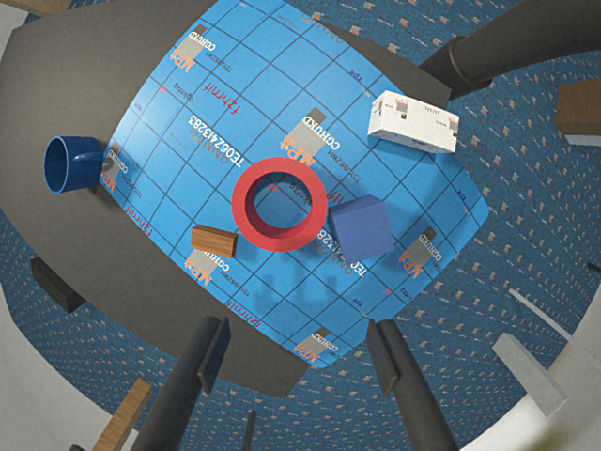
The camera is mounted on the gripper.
Query: For the block seen at <362, 228> and the spot at pixel <466, 287>, whose distance to the camera is larger?
Result: the spot at pixel <466, 287>
Query: Given the box seen at <413, 123> and the spot at pixel <252, 329>, return the one closer to the camera.
Result: the box seen at <413, 123>
Query: the depth at the mug seen at <75, 168>?
Result: ~23.4 centimetres
Query: The box seen at <413, 123> is how far from the block seen at <362, 228>?
Result: ~13.1 centimetres
